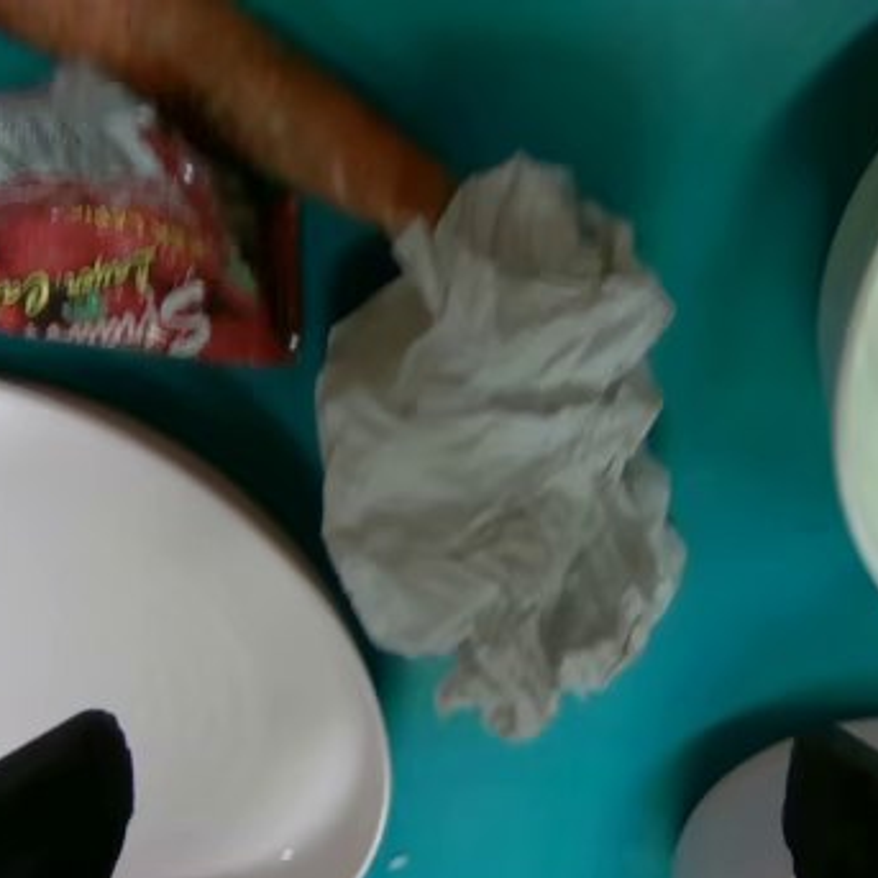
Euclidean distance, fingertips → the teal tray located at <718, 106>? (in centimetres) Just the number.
11.7
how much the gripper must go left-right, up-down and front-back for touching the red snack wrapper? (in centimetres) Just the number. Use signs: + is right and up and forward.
[-7.5, +4.9, +7.0]
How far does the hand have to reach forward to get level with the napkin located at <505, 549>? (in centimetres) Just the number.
5.7
